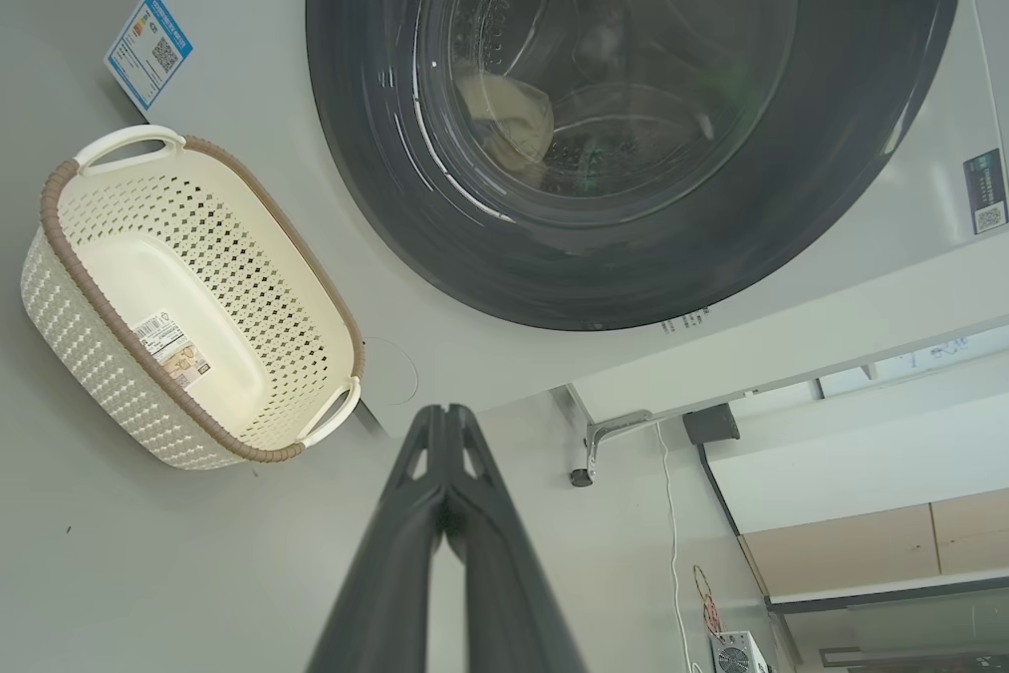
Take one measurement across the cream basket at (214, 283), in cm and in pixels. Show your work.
Actual size ≈ 26.0 cm
Opposite edges: (81, 384), (291, 227)
Apparent size = √((291 - 81)² + (384 - 227)²) = 262 px
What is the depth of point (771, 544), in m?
3.995
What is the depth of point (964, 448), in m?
3.111
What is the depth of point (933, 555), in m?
3.542
